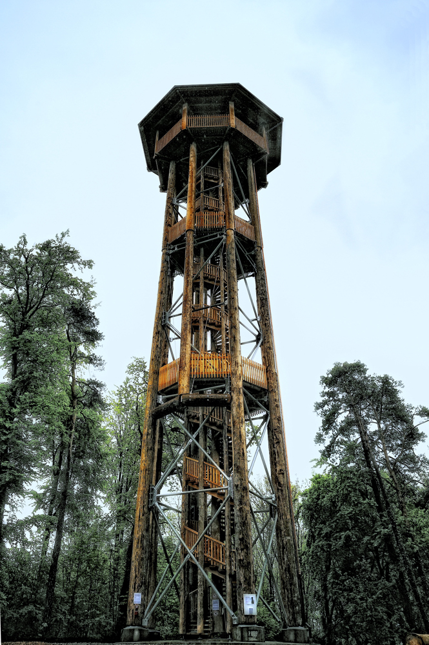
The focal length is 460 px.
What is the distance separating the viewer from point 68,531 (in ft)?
62.4

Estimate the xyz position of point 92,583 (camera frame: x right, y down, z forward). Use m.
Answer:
(-6.06, 12.96, 22.64)

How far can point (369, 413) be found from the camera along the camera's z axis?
2070 centimetres

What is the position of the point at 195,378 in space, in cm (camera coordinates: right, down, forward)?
(-51, 146, 1192)

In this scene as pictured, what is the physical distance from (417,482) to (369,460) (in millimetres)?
1979

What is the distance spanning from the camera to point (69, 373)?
1761 centimetres

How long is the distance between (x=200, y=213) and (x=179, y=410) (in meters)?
6.44

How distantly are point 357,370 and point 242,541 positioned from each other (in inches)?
538

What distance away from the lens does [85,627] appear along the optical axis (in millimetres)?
18797

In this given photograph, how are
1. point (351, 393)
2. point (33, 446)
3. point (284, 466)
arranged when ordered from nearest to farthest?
point (284, 466) < point (33, 446) < point (351, 393)

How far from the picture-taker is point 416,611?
56.3ft

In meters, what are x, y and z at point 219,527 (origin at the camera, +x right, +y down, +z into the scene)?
(0.16, 6.36, 14.16)

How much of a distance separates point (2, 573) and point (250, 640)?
9399mm

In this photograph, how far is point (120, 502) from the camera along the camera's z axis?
18.4m

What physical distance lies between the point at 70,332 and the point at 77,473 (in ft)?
20.5

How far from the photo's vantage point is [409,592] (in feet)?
57.6

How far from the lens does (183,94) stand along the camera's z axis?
52.1 feet

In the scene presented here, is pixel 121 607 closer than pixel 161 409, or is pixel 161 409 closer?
pixel 161 409

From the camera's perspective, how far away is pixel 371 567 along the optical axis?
703 inches

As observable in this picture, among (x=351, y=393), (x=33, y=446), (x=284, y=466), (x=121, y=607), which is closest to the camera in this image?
(x=284, y=466)

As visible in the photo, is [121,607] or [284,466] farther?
[121,607]

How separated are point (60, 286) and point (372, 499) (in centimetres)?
1463
